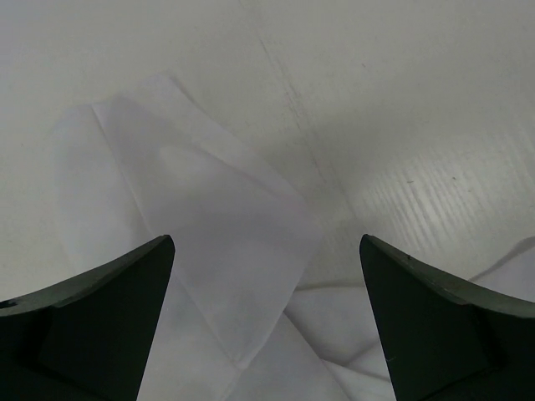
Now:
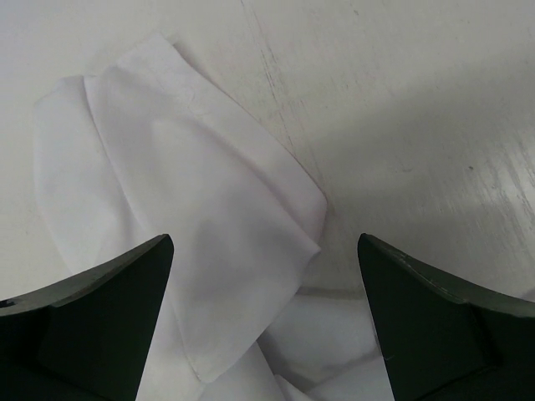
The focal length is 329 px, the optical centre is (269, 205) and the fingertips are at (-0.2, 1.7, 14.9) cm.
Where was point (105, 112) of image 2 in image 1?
[117, 136]
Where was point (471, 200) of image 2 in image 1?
[456, 204]
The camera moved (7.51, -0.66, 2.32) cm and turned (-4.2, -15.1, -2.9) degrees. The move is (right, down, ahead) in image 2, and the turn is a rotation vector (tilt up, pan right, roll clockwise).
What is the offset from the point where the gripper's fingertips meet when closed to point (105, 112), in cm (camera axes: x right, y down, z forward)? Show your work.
Same point in image 1: (117, 136)
Lens distortion: small
With the camera's turn undone = (117, 136) rotated by (4.2, 15.1, 2.9) degrees = (215, 112)
Disparity in x = 215 - 105 = 110 px
Pixels from centre = 215 - 269 = -54 px
Depth = (focal length * move right - pixels from centre * move ahead) / disparity = (329 * 7.51 - (-54) * 2.32) / 110 = (2470.79 - (-125.28)) / 110 = 2596.07 / 110 = 23.6 cm
Right of the camera ~ -11.9 cm
Down from the camera ~ -6.8 cm
Offset = (right, down, depth) - fingertips = (-11.9, -6.8, 23.6) - (-0.2, 1.7, 14.9) = (-11.7, -8.5, 8.7) cm
If I closed now, would that point be between the fingertips? no
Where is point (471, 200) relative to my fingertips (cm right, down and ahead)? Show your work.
Same point in image 1: (456, 204)
Lens distortion: small
With the camera's turn undone = (456, 204) rotated by (4.2, 15.1, 2.9) degrees = (596, 191)
Disparity in x = 596 - 471 = 125 px
Pixels from centre = 596 - 269 = 327 px
Depth = (focal length * move right - pixels from centre * move ahead) / disparity = (329 * 7.51 - 327 * 2.32) / 125 = (2470.79 - 758.64) / 125 = 1712.15 / 125 = 13.7 cm
Right of the camera = (x - centre x) * depth / focal length = (471 - 269) * 13.7 / 329 = 8.4 cm
Down from the camera = (y - centre y) * depth / focal length = (200 - 205) * 13.7 / 329 = -0.2 cm
Offset = (right, down, depth) - fingertips = (8.4, -0.2, 13.7) - (-0.2, 1.7, 14.9) = (8.6, -1.9, -1.2) cm
If I closed now, would that point be between the fingertips? no
